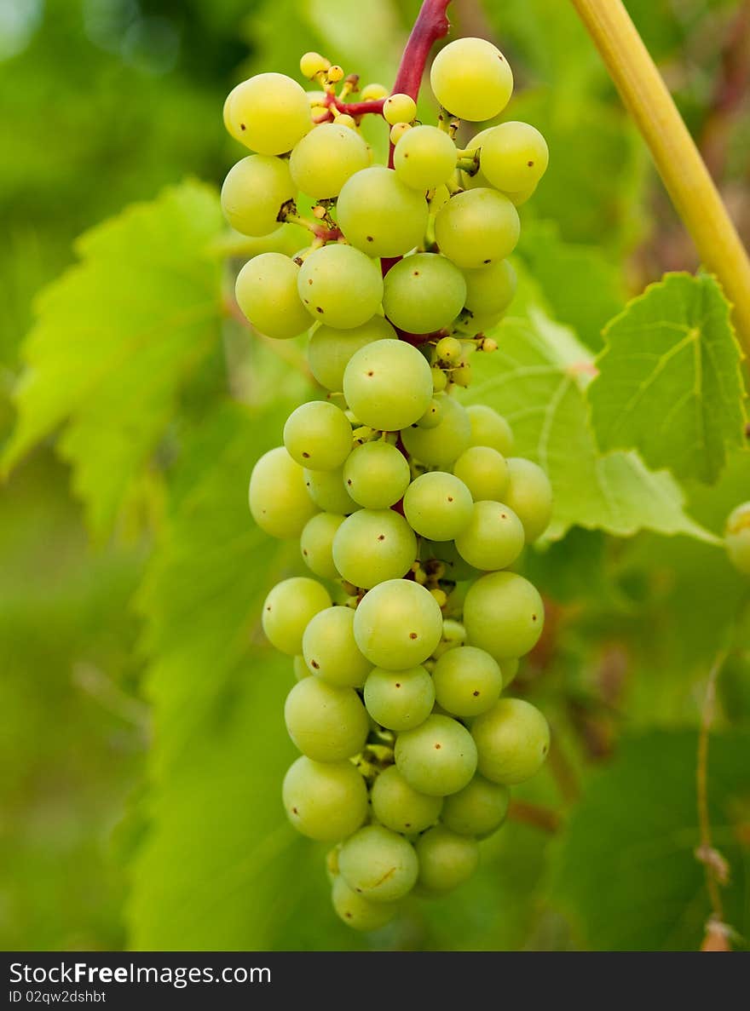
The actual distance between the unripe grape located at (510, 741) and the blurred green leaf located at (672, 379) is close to 8.6cm.
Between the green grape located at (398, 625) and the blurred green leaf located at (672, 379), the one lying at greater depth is the blurred green leaf.
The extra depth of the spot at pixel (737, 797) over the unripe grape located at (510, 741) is 14.3cm.
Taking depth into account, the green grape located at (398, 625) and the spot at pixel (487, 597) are 2.6cm apart.
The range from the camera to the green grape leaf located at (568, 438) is 36.1cm.
